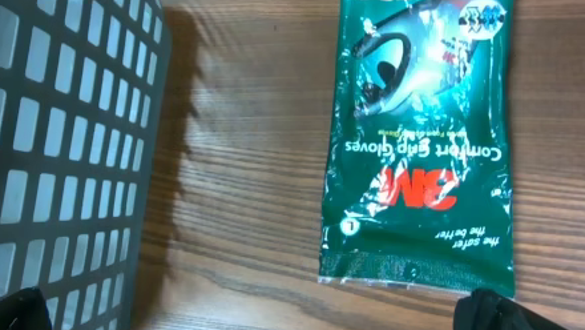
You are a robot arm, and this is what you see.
The camera sees point column 492, row 296 at a depth of 3.6 inches.
Of point column 555, row 164 and point column 100, row 189, the one sitting further away is point column 555, row 164.
The distance from the camera to point column 537, row 104 comes out to 13.6 inches.
The estimated depth of point column 287, row 133 from the camera is 14.9 inches.
Point column 555, row 164 and point column 302, row 103 are 7.9 inches apart.
Measured point to point, point column 537, row 104 and point column 100, row 189 are 13.1 inches apart.
Relative to the camera, point column 302, row 103 sits at a depth of 14.9 inches.
